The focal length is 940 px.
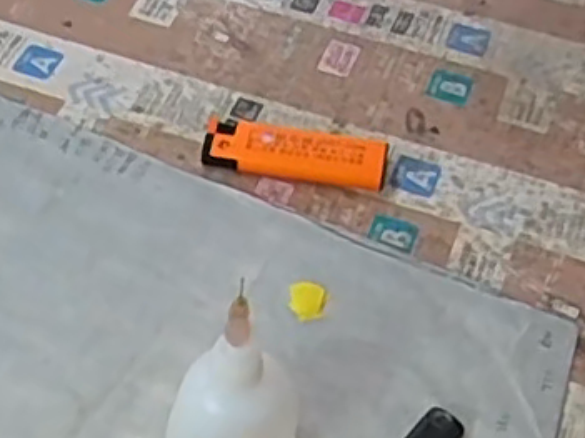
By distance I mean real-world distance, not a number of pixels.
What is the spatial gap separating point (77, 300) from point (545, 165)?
216 millimetres

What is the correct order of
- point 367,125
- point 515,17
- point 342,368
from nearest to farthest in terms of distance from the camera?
point 342,368
point 367,125
point 515,17

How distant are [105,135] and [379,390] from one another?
17.3cm

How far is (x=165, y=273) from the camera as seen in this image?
38.7cm

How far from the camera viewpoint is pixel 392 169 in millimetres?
425

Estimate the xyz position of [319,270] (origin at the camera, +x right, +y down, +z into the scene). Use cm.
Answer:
(1.1, 2.1, 38.9)

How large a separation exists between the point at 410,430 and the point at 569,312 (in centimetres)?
8.7

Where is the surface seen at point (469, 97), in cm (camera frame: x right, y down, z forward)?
(8.4, -5.8, 45.8)

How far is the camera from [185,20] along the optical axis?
480 mm

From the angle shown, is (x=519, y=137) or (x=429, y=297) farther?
(x=519, y=137)

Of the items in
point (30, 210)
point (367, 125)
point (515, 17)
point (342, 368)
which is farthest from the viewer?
point (515, 17)

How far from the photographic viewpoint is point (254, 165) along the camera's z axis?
0.415 m

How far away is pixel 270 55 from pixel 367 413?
0.643 feet

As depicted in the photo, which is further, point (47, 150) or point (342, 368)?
point (47, 150)

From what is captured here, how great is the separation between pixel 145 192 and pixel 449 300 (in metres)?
0.138

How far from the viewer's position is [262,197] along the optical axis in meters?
0.413

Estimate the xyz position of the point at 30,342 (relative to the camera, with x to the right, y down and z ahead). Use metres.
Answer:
(-0.102, 0.048, 0.360)

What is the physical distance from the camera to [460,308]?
0.383 m

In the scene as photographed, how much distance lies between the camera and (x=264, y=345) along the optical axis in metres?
0.367

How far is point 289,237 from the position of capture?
40.1 cm

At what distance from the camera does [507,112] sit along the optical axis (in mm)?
452

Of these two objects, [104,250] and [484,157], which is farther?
[484,157]

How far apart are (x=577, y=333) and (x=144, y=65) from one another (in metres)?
0.235
